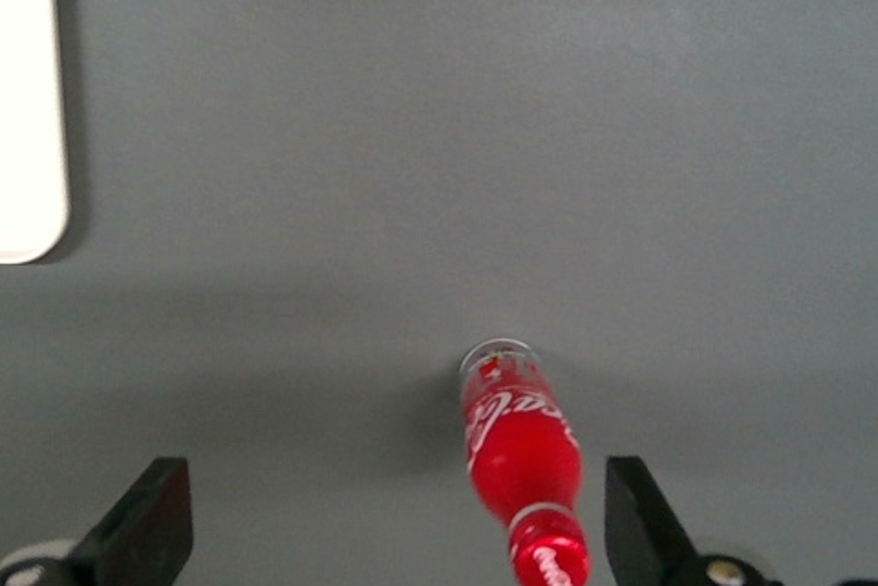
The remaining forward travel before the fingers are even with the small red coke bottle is 13.9 cm.
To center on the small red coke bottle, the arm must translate right.
